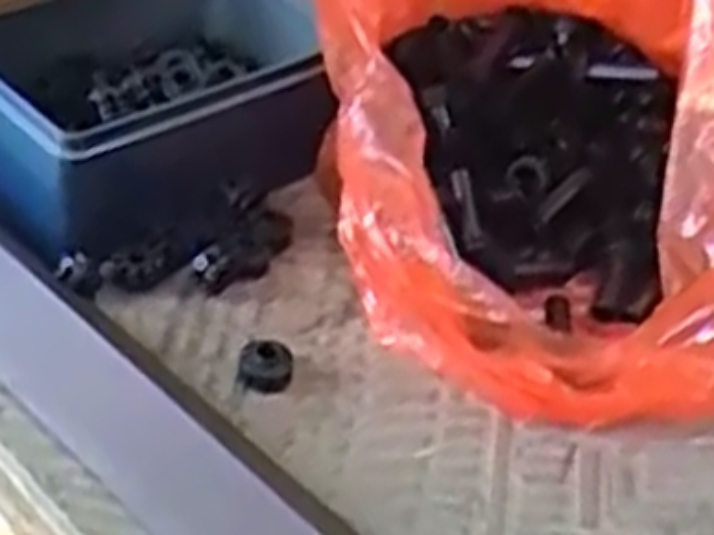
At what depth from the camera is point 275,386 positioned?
46.1 cm

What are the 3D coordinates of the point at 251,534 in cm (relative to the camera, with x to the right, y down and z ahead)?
(-3.1, 7.9, 38.8)

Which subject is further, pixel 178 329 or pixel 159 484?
pixel 178 329

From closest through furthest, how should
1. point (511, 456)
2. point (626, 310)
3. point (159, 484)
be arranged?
point (159, 484), point (511, 456), point (626, 310)

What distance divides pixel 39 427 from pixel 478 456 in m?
0.150

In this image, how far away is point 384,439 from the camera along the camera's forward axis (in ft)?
1.485

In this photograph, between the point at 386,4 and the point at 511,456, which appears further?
the point at 386,4

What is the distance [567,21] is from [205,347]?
0.754ft

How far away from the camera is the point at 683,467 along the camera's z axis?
46.8 centimetres

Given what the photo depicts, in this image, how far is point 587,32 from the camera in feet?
1.953

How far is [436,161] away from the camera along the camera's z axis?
53.3 cm

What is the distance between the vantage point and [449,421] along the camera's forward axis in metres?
0.465

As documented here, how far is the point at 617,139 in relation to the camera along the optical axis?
1.900 feet

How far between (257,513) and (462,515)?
3.07 inches

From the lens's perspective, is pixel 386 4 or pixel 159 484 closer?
pixel 159 484

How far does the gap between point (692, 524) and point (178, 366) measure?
0.184m

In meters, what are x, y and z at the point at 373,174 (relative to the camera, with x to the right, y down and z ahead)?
(0.006, -0.034, 0.477)

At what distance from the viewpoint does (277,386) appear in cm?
46.1

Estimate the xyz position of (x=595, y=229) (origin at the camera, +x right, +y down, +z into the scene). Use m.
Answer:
(0.096, -0.015, 0.542)

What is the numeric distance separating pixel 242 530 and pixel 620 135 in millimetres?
273

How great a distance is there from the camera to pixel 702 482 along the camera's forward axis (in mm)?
465

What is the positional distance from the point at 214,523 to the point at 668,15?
0.276 m

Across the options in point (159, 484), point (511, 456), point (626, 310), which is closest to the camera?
point (159, 484)
